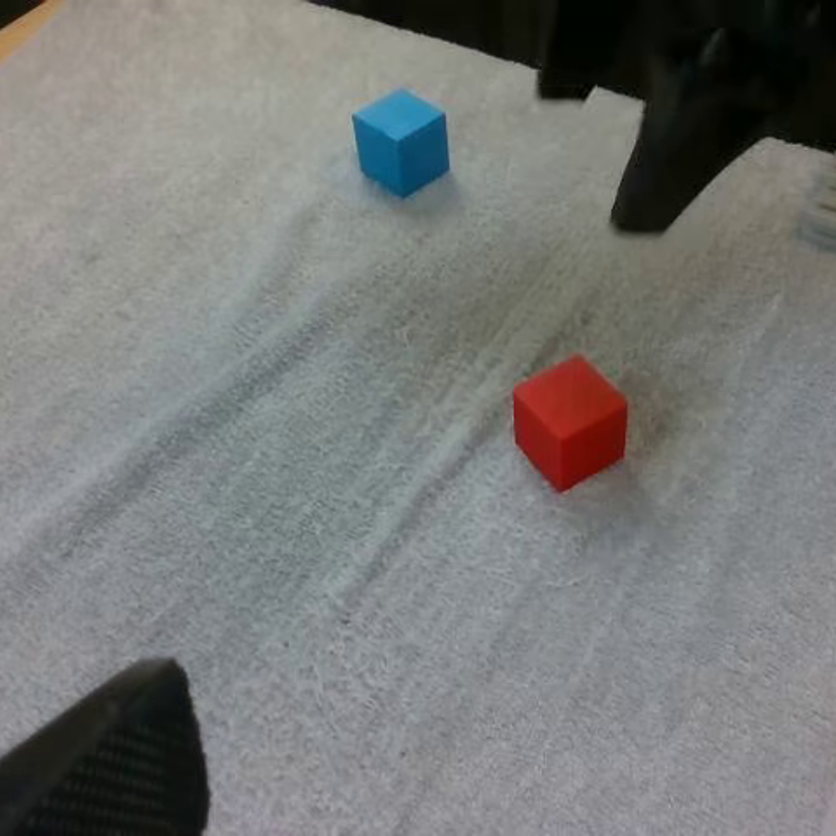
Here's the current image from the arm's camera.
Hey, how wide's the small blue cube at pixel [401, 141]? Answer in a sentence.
The small blue cube at pixel [401, 141] is approximately 6.2 cm in width.

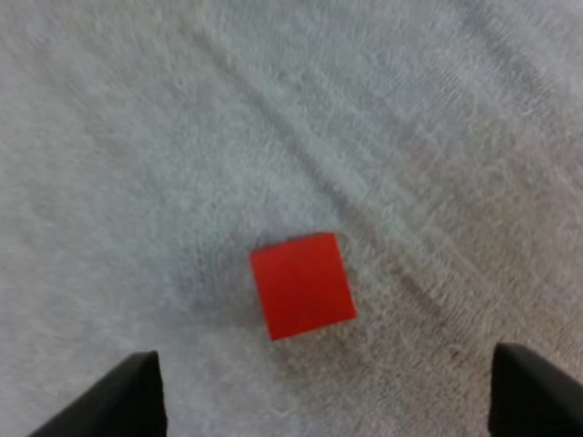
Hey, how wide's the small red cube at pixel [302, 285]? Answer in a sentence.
The small red cube at pixel [302, 285] is approximately 4.0 cm in width.

